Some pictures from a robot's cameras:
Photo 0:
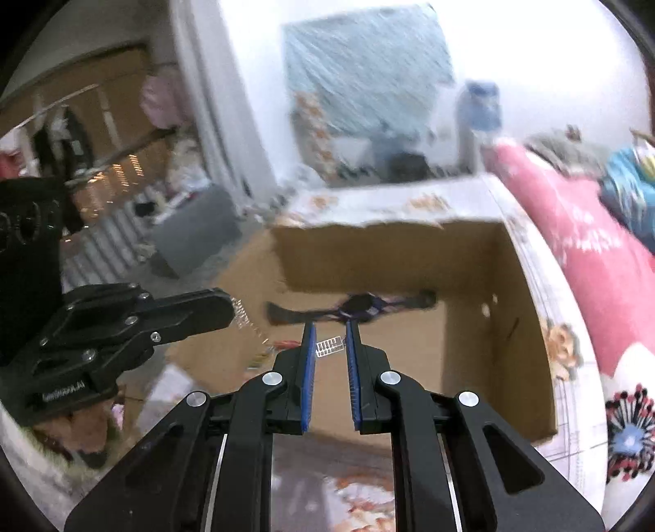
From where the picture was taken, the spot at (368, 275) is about 0.335 m away.
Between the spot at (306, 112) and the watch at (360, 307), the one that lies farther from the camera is the spot at (306, 112).
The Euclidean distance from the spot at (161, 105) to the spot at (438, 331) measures 2.746 m.
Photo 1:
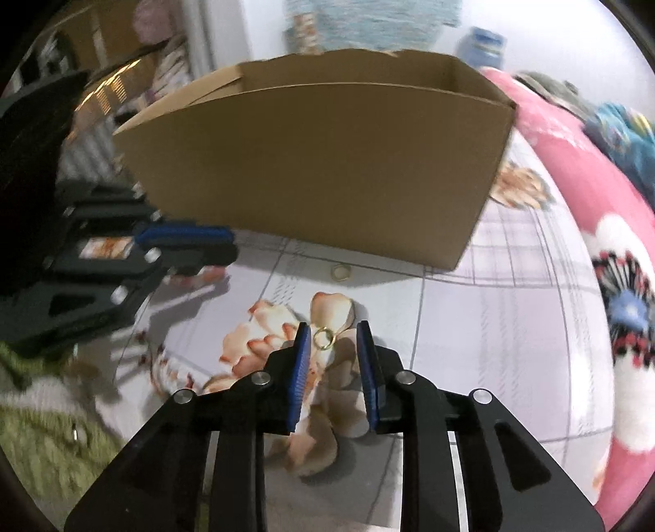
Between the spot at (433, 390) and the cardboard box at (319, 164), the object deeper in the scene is the cardboard box at (319, 164).
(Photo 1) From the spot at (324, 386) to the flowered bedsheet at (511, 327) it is 0.116 m.
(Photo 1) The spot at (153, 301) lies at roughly 0.166 m from the camera.
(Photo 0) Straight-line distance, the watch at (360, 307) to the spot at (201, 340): 0.197 m.
